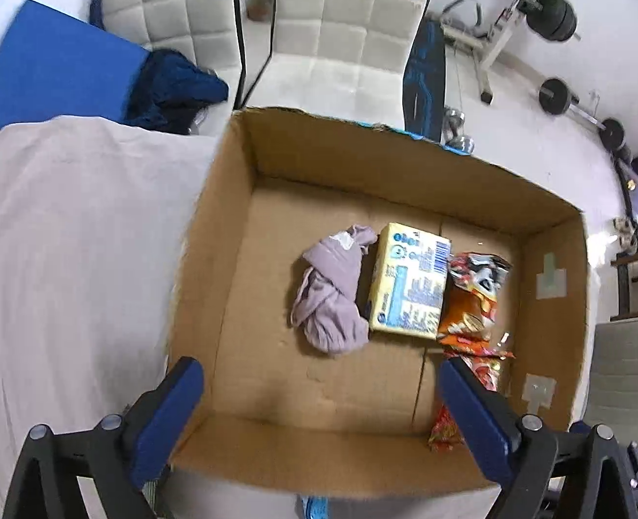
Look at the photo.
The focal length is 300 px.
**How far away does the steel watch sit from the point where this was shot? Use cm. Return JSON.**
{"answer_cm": null}

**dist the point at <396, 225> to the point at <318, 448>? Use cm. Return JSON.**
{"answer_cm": 20}

